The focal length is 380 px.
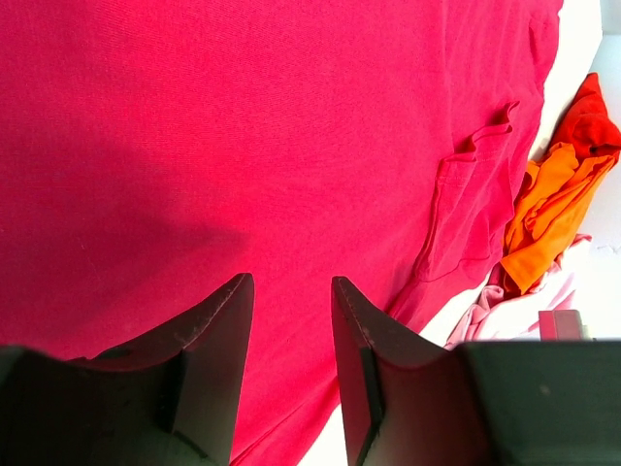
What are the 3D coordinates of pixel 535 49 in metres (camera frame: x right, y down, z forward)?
(0.235, -0.195, 0.385)

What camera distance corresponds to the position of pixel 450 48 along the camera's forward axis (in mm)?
257

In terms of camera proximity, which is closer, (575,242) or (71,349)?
(71,349)

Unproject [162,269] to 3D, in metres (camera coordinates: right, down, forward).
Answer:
(-0.057, 0.012, 0.148)

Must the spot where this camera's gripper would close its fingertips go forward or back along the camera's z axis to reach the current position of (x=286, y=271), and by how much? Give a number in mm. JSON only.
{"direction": "forward", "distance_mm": 58}

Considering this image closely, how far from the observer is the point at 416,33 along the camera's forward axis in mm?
219

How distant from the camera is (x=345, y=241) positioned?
0.793 feet

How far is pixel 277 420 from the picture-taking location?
0.256 meters

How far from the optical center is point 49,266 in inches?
4.62

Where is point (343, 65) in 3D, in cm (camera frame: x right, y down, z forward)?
(1.8, -8.5, 18.4)

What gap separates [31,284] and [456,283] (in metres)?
0.421

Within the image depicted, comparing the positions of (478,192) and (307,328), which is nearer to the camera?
(307,328)

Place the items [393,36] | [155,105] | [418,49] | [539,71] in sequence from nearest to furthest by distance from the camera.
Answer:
1. [155,105]
2. [393,36]
3. [418,49]
4. [539,71]

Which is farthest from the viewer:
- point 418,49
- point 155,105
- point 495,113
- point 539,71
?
point 539,71

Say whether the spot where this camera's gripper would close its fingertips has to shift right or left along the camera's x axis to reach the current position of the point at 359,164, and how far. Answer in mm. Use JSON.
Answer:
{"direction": "right", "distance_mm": 37}

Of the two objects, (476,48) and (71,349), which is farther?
(476,48)

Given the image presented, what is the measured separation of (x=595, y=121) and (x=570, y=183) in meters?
0.109

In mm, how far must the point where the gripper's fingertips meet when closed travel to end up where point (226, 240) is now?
39

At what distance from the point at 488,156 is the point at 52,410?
1.246 ft

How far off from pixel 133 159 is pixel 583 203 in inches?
25.28

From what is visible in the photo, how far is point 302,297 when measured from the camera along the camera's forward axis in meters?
0.227

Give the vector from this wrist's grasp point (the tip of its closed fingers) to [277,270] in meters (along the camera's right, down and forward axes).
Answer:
(-0.010, -0.001, 0.052)

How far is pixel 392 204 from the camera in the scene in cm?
27.0

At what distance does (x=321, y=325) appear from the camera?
0.839ft

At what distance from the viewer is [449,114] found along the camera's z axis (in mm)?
286

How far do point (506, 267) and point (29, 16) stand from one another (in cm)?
62.3

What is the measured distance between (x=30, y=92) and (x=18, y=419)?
0.321 feet
